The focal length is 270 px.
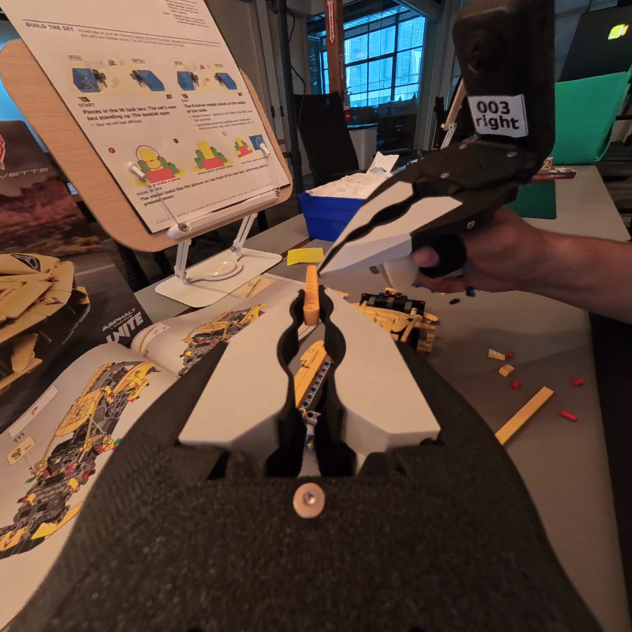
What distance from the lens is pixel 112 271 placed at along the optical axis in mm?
351

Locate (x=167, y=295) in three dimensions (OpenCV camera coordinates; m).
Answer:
(-0.274, -0.039, 0.489)

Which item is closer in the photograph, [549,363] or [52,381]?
[549,363]

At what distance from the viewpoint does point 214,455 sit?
61mm

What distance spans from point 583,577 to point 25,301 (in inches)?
20.08

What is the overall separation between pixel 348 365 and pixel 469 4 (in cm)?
20.5

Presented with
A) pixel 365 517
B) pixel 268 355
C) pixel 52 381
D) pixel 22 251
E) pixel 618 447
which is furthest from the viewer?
pixel 52 381

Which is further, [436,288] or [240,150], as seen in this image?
[240,150]

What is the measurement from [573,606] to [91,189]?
0.447m

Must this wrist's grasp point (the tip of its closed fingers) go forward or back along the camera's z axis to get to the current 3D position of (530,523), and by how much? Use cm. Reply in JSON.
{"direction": "back", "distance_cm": 10.3}

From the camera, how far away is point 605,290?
0.796ft

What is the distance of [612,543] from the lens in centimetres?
16.6

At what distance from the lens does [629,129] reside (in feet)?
13.402

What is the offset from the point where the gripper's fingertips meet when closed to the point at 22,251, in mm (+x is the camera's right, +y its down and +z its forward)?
(-304, -52, 122)

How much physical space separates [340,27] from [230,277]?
465.9 cm

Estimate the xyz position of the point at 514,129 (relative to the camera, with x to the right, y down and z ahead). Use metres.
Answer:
(0.131, -0.123, 0.176)

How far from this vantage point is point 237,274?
53.3 cm

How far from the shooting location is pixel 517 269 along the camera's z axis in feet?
0.724

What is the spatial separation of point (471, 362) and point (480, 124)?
8.75 inches

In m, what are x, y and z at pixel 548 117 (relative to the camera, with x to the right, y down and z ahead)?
(0.150, -0.128, 0.171)

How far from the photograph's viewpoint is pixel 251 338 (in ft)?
0.317

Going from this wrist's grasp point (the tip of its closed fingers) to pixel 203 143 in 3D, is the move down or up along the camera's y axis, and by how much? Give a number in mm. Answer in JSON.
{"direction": "up", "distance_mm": 249}

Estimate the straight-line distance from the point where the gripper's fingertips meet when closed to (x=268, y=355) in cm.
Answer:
7.1

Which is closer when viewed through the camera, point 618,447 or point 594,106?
point 618,447

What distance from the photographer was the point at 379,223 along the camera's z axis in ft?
0.656

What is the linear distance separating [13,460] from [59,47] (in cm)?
43.8

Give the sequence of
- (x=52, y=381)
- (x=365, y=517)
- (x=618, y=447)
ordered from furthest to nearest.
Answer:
1. (x=52, y=381)
2. (x=618, y=447)
3. (x=365, y=517)
